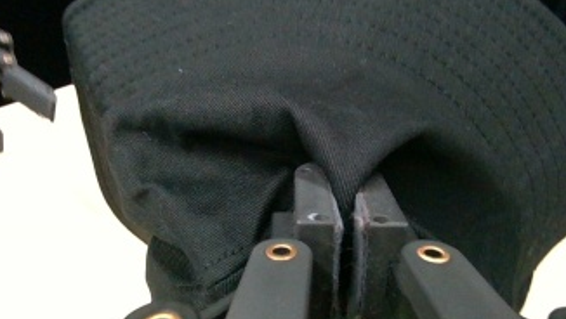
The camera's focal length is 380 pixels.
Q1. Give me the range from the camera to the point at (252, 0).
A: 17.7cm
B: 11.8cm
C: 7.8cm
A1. B

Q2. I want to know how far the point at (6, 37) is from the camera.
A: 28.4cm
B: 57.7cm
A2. A

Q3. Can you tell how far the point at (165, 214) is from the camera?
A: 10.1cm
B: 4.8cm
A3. A

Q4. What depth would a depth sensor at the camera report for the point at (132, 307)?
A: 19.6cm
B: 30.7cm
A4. B

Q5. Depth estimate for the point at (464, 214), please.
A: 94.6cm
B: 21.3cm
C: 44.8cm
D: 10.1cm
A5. D

